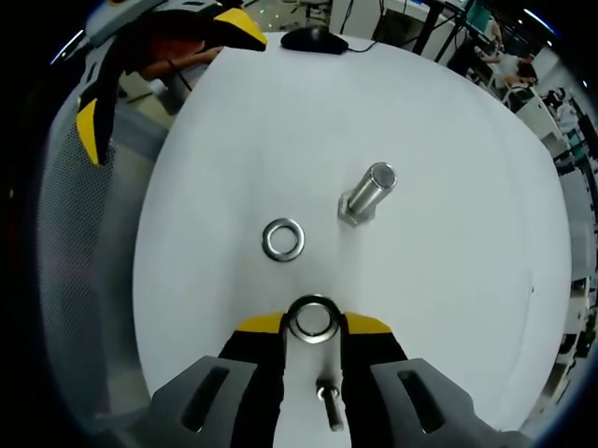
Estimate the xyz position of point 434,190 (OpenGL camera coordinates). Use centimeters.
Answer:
(13.7, 4.0, -17.8)

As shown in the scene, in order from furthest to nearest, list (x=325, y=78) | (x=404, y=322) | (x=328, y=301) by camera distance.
(x=325, y=78) > (x=404, y=322) > (x=328, y=301)

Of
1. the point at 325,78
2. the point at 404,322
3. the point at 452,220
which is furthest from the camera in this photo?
the point at 325,78

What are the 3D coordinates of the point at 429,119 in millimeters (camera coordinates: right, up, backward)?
(167, 149, -201)

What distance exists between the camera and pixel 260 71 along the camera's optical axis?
0.21m

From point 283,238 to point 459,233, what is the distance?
0.606 feet

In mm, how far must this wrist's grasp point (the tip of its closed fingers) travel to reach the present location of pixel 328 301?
17

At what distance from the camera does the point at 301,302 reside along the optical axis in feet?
0.41

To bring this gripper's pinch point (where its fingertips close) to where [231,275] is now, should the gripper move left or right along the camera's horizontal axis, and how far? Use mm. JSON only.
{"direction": "left", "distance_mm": 67}

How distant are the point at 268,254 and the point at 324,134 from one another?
0.425 ft

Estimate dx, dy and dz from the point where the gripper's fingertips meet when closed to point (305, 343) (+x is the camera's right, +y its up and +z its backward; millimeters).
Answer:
(-5, -34, -20)

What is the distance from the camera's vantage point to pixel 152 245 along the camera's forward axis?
6.25 inches

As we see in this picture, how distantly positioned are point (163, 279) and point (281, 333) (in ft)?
0.47

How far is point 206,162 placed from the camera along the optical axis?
7.00 inches

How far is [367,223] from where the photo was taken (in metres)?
0.17

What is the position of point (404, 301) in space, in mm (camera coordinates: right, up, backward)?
(88, -65, -155)

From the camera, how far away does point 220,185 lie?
0.566 ft

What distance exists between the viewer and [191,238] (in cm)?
16.1

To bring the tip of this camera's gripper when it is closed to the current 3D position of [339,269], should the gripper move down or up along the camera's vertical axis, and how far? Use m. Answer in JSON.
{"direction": "up", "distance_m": 0.028}

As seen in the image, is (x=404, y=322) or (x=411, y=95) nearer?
(x=404, y=322)

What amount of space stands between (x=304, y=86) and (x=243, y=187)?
155mm

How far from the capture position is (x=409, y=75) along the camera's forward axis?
22.4cm

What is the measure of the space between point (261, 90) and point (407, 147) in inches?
7.49

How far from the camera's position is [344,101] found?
0.20 metres

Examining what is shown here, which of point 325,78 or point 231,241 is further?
point 325,78

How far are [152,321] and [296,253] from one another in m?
0.17

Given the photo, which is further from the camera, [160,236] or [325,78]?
[325,78]
